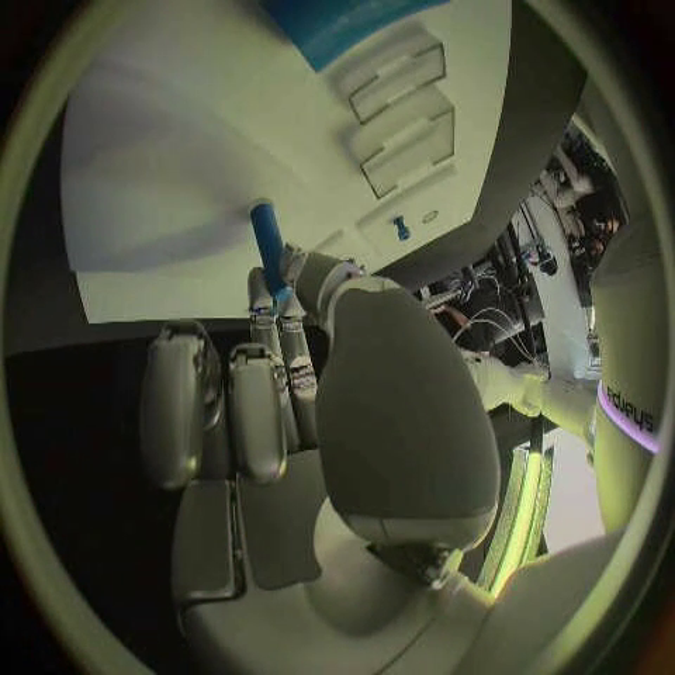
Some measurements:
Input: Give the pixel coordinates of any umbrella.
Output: no umbrella in this image
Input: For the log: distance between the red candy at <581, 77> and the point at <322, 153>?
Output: no red candy visible
